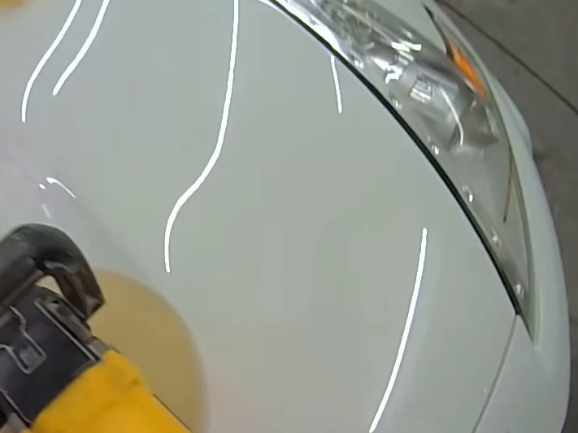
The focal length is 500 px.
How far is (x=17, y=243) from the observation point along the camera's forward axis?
0.721 ft

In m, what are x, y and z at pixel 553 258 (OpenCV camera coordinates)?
(0.370, 0.045, 0.618)

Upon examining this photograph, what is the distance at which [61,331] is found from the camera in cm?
27.5

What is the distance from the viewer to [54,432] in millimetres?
239

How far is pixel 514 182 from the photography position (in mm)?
604

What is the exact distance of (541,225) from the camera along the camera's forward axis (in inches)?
24.11

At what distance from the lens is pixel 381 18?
0.610m

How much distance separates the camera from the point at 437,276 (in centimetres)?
87.2

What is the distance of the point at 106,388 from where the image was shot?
0.837 ft

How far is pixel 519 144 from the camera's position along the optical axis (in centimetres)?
62.6
